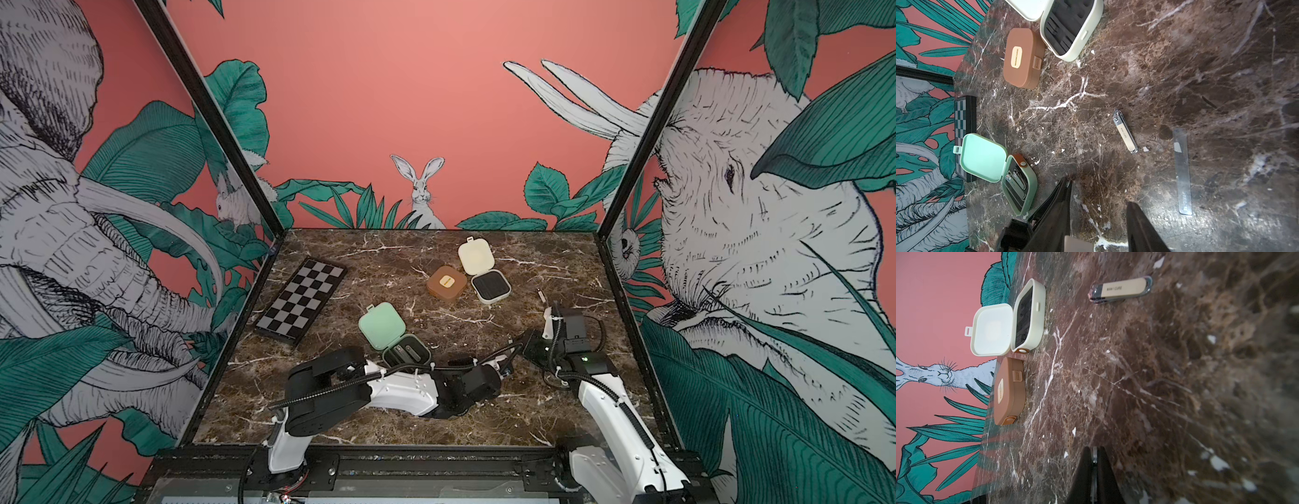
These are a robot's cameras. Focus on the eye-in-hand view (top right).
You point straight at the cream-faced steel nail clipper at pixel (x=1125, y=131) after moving 1.5 in to the right and 0.1 in up.
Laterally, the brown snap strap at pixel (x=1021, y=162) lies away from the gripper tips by 6.6 in to the left.
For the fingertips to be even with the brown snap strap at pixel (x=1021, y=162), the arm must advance 7.4 in.
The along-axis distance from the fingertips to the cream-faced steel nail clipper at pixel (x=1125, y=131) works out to 4.0 in.
